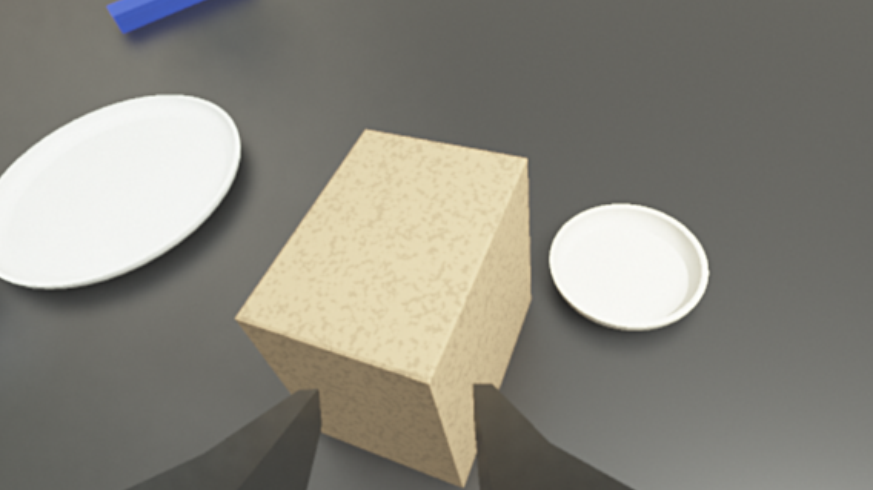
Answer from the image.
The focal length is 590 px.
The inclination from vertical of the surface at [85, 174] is 90°.
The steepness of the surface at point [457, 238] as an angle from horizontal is 0°.
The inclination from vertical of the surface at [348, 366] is 0°.
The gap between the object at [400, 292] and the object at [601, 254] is 1 cm.
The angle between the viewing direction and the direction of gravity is 39°.
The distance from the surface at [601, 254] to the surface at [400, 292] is 12 cm.
